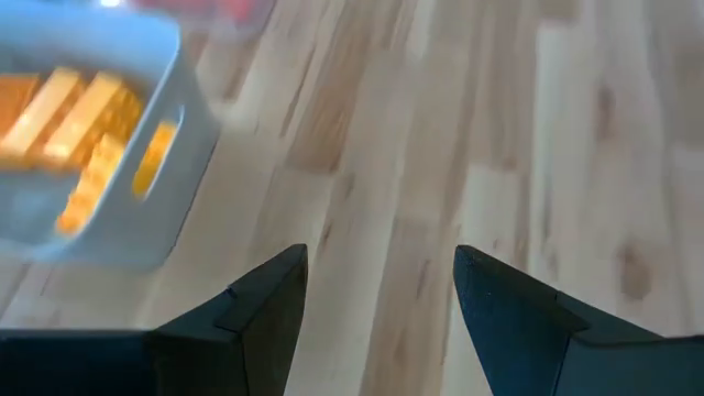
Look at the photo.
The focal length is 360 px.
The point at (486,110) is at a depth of 26.2 centimetres.
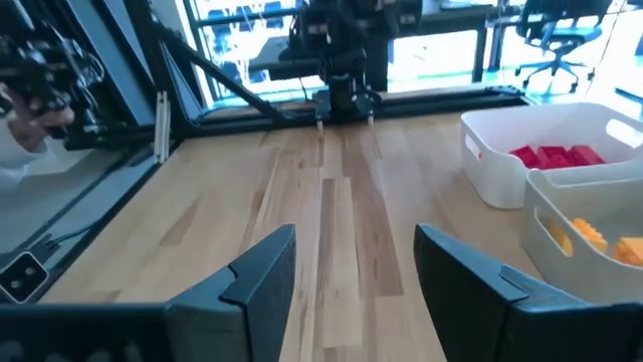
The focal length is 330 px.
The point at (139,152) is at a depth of 68.9 centimetres.
